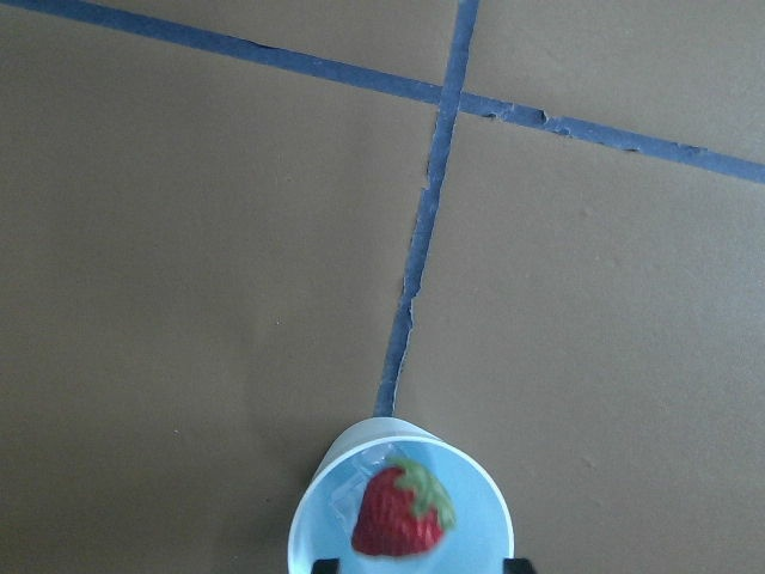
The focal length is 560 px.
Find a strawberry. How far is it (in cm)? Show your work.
Location: (408, 511)
Edges: (362, 499), (453, 525)
Size in the image = sqrt((453 - 362)**2 + (525 - 499)**2) = 95 px
Real size ~ 3.8 cm
Distance = focal length * real size / size in the image = 560 * 3.8 / 95 = 22.4 cm
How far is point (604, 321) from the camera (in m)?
0.283
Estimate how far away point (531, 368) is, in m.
0.279
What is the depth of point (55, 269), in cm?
26.2
